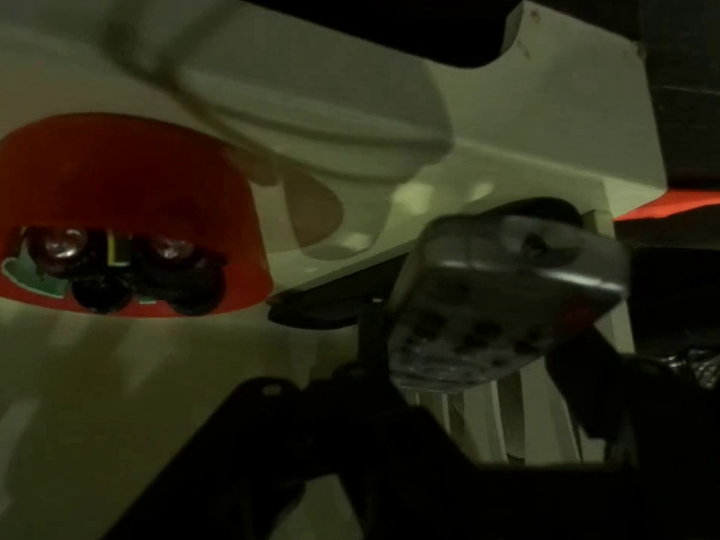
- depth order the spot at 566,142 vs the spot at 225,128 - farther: the spot at 566,142
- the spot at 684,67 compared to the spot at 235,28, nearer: the spot at 235,28
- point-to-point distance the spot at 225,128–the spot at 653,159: 0.207 meters
